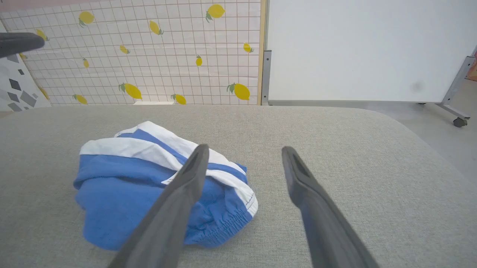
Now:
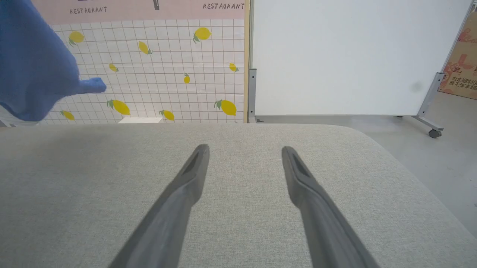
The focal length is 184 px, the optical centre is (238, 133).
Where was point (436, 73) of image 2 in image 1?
[466, 57]
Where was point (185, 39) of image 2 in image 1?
[197, 17]
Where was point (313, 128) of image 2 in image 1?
[337, 111]
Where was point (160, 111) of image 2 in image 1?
[172, 95]
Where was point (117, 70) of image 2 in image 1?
[128, 52]
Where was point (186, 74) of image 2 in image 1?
[198, 56]
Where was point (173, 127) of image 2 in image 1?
[187, 108]
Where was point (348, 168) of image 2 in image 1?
[380, 153]
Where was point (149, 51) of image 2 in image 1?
[160, 31]
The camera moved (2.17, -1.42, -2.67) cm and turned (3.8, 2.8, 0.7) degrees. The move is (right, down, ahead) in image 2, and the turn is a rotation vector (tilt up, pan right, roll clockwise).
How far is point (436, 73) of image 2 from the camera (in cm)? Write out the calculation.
In image 1: (466, 57)
Lens distortion: too large to triangulate
Estimated depth ≈ 102.5 cm
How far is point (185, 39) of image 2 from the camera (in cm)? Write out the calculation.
In image 1: (197, 17)
Lens distortion: small
With the camera's turn undone = (197, 17) rotated by (-3.8, -2.8, -0.7) degrees = (188, 33)
Parallax in y = 33 - 39 = -6 px, too small to triangulate
Estimated depth ≈ 82.4 cm
